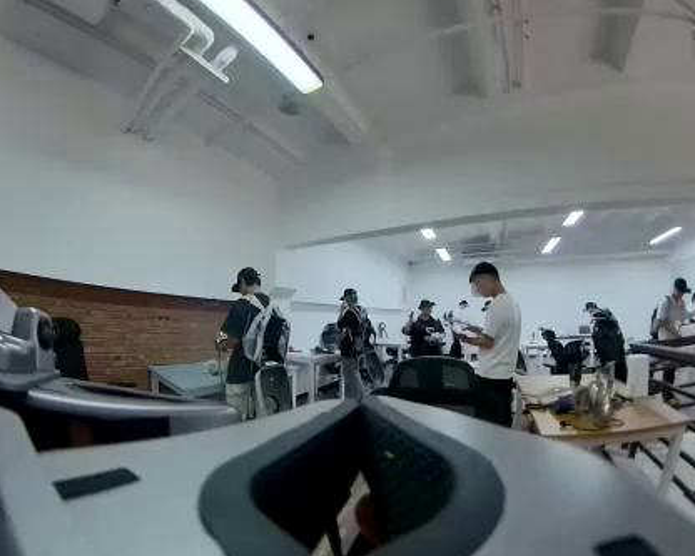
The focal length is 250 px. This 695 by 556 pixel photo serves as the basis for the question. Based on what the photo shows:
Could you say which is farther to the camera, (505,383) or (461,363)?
(505,383)

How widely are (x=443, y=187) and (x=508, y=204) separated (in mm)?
591

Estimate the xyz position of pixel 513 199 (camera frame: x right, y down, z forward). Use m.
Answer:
(1.377, -0.651, 1.811)

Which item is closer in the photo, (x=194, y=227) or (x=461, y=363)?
(x=461, y=363)

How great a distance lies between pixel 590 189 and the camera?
1.49m

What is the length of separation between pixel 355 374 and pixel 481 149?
2.91 meters

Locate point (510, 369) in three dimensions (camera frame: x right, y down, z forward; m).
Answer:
(1.170, 0.675, 1.581)

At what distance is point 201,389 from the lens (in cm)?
162.4

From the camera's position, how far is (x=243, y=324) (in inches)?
72.70

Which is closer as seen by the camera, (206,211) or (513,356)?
(513,356)

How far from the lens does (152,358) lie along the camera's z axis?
195.3 centimetres

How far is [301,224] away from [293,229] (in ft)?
0.43

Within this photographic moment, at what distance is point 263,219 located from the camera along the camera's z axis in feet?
9.82

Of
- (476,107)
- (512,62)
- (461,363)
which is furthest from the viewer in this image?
(476,107)

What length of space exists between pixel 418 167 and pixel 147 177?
2.51 meters

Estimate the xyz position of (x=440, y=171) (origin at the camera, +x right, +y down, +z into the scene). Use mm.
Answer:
(855, -994, 2154)

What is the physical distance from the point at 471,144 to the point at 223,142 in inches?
100.88

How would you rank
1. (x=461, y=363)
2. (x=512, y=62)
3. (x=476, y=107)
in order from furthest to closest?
(x=476, y=107) > (x=512, y=62) > (x=461, y=363)

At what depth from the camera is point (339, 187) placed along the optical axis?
2.68m

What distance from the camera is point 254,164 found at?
2.87 m

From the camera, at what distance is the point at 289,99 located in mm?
1677

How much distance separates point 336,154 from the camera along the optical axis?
2.75 meters

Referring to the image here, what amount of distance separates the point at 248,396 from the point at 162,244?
1518 mm
